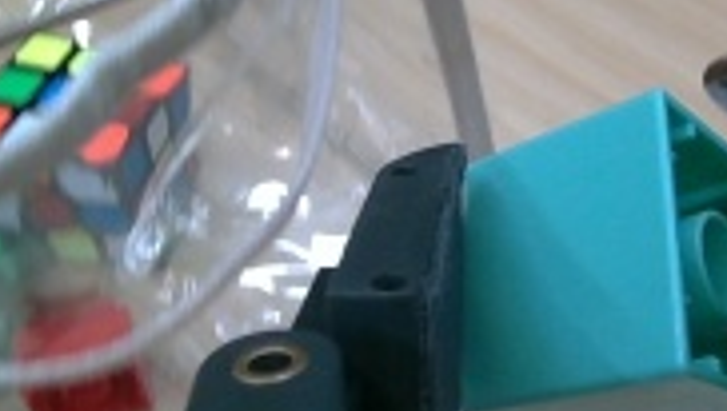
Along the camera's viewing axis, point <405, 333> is 2.7 in out.
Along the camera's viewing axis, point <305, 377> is 2.6 in out.
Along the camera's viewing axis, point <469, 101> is 10.2 in out.
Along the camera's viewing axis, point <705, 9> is 16.7 in out.
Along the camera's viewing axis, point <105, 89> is 4.7 in out.
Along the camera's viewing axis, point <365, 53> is 16.0 in out.
